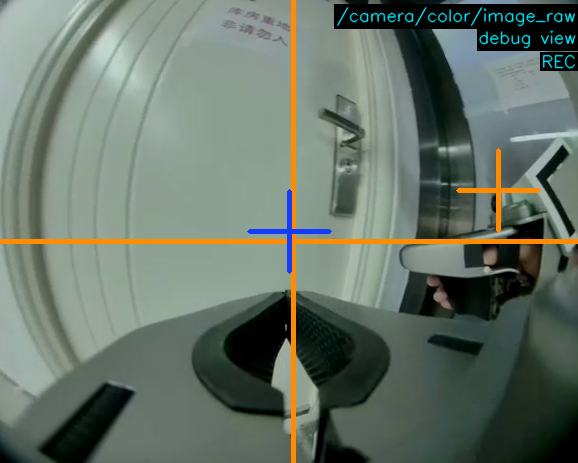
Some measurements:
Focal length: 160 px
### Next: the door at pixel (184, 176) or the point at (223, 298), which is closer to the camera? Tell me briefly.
The door at pixel (184, 176) is in front.

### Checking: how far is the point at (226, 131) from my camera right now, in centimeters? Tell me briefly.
29 centimeters, roughly.

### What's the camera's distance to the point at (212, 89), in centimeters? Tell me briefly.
It's 26 centimeters away.

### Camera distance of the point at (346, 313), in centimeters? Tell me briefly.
Close to 8 centimeters.

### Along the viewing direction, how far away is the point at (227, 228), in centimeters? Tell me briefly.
Maybe 32 centimeters.

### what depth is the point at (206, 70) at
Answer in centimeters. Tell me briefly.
Its depth is about 24 centimeters.

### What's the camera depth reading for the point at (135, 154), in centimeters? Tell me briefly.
Its depth is about 22 centimeters.

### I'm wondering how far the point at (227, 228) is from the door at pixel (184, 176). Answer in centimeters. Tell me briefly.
roughly 14 centimeters

